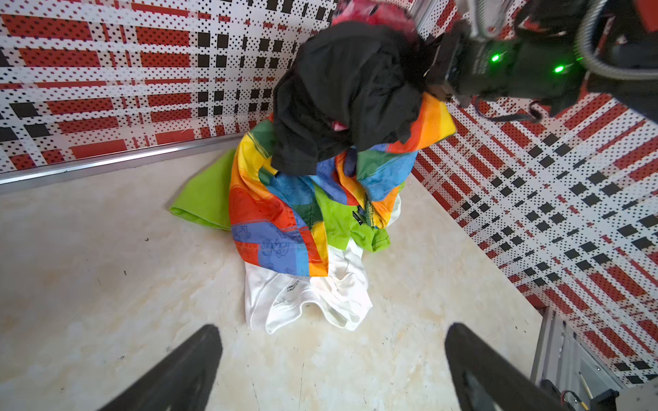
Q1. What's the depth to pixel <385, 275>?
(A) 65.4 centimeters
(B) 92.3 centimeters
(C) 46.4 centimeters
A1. (C)

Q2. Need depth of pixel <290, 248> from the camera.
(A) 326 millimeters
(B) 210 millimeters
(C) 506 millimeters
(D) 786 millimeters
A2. (A)

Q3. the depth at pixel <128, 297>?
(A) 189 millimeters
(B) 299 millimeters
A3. (B)

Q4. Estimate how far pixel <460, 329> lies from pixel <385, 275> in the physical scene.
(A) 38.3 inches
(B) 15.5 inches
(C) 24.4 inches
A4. (B)

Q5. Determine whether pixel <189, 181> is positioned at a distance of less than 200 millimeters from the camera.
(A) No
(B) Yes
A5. (A)

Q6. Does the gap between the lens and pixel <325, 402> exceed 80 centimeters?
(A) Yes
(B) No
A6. (B)

